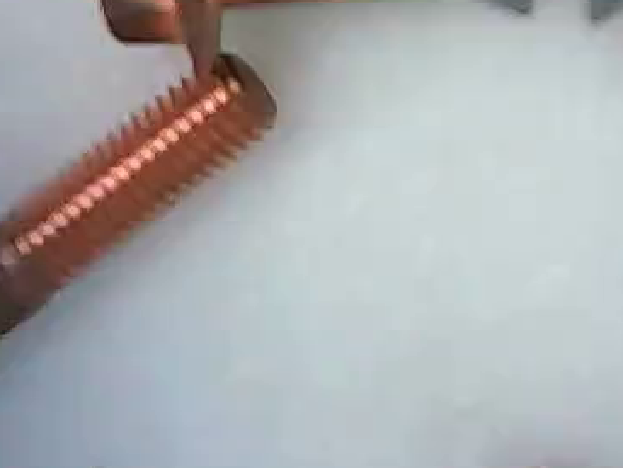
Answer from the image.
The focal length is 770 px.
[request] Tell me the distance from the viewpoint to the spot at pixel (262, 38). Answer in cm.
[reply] 16.8 centimeters
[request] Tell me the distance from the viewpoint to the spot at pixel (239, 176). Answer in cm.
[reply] 16.8 centimeters
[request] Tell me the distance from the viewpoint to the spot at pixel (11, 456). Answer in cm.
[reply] 15.8 centimeters
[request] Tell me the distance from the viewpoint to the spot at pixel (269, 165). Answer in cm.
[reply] 16.9 centimeters
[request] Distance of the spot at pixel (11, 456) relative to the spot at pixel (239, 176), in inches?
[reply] 2.8 inches
